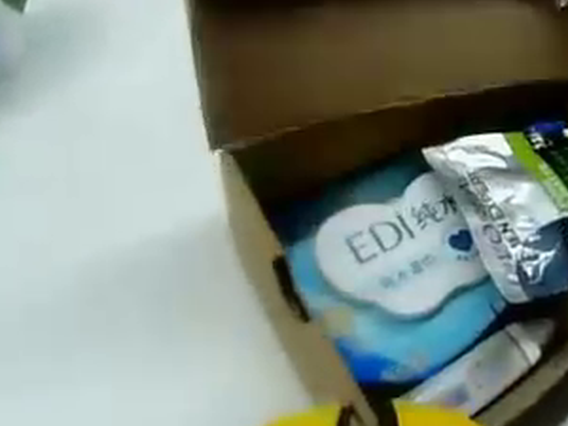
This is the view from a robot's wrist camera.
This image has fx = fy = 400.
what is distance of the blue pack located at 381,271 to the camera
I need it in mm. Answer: about 202mm
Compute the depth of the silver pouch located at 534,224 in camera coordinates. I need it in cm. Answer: about 18.4cm
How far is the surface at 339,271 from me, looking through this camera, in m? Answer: about 0.205m
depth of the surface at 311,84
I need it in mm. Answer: about 191mm
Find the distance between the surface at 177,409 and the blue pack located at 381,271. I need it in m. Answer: about 0.134m
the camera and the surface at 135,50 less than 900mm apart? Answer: yes
